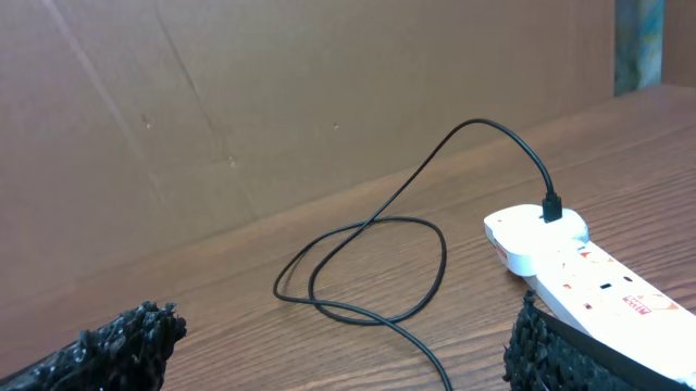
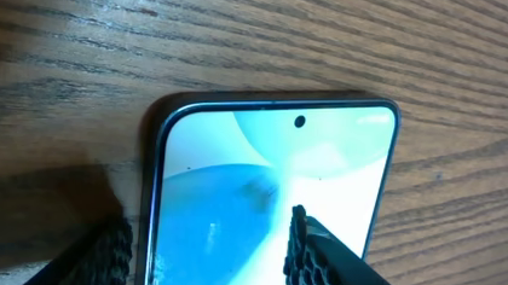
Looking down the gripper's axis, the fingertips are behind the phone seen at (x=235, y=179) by 8 millimetres.
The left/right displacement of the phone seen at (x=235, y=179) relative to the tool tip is 7 millimetres to the right.
